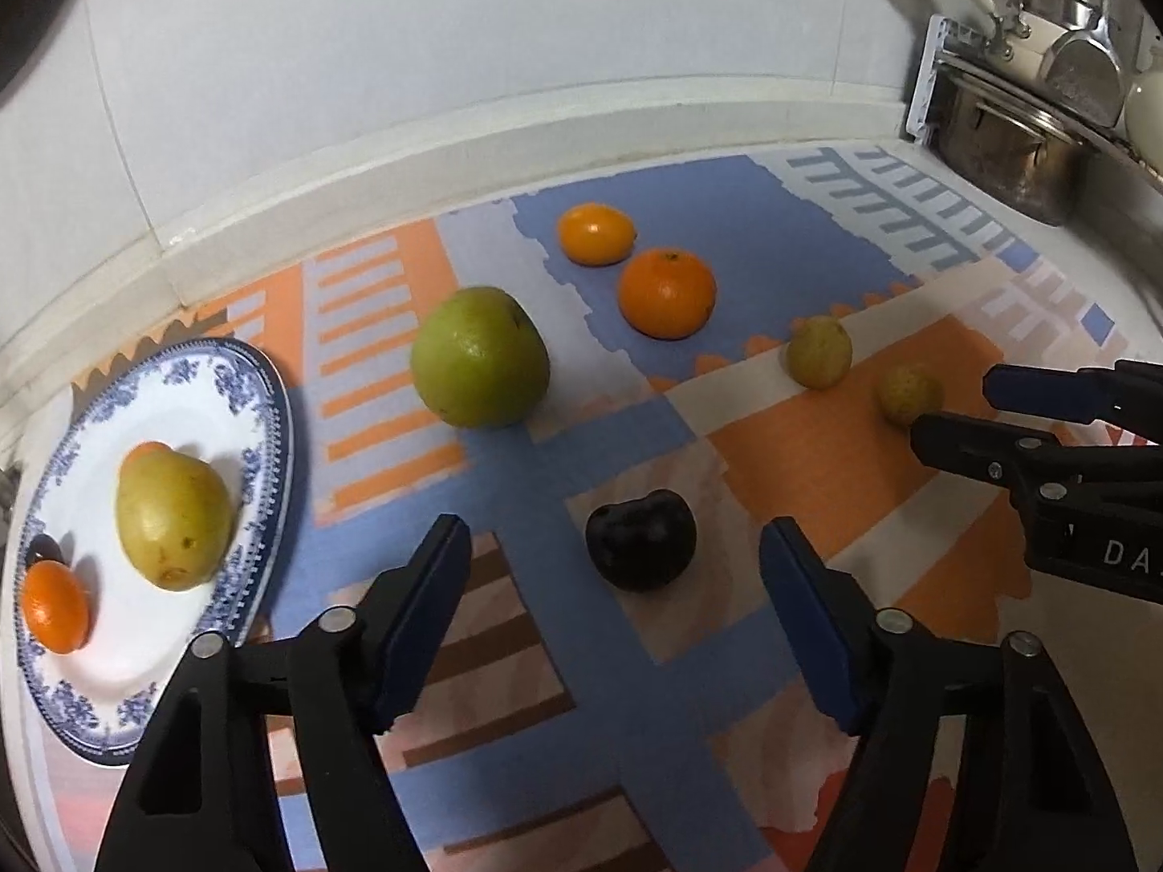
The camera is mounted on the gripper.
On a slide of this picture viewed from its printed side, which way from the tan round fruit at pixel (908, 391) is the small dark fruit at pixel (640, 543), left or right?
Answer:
left
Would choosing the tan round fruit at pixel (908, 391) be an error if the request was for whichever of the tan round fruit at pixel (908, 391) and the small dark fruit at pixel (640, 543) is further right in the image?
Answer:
no
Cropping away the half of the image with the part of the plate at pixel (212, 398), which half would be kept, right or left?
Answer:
right
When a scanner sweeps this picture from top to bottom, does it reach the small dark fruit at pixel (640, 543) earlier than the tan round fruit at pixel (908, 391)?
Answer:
no
